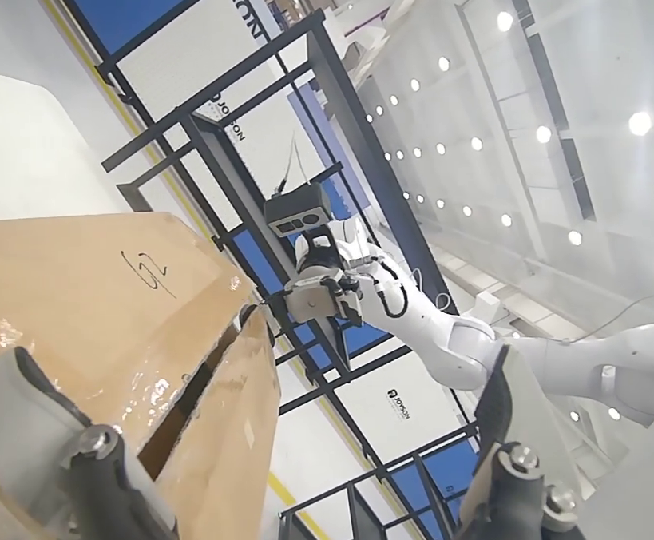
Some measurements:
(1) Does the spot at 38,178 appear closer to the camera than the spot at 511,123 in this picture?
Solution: Yep
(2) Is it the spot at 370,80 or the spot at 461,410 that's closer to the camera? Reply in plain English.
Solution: Comparing the spot at 370,80 with the spot at 461,410, the nearer to the camera is the spot at 461,410.
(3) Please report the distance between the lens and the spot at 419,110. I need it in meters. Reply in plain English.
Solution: Judging by eye, the spot at 419,110 is 6.24 meters from the camera.
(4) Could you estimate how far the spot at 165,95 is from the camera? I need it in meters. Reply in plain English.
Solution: The range from the camera to the spot at 165,95 is 2.80 meters.
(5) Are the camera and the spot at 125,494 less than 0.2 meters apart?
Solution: Yep
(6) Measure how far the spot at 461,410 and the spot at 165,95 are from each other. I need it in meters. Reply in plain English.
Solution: In the real scene, the spot at 461,410 and the spot at 165,95 are separated by 3.47 meters, point to point.
